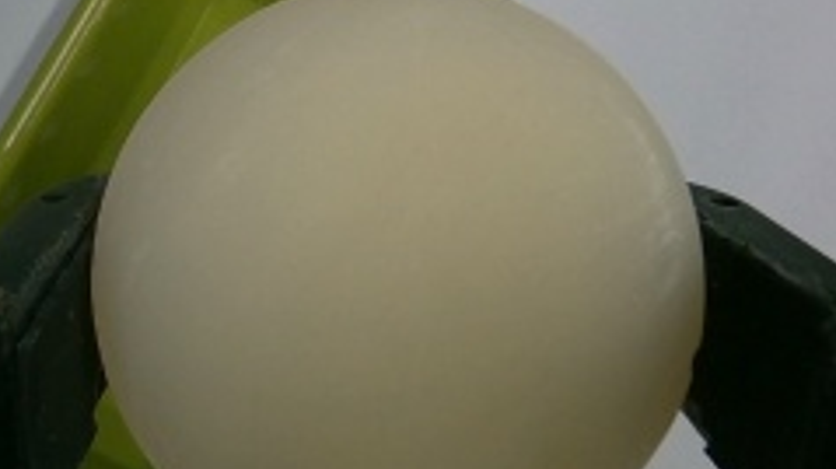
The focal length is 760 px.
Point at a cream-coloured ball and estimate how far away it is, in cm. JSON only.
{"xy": [400, 253], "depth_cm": 7.2}
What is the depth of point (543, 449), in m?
0.074
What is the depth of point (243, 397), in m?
0.075
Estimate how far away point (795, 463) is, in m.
0.071
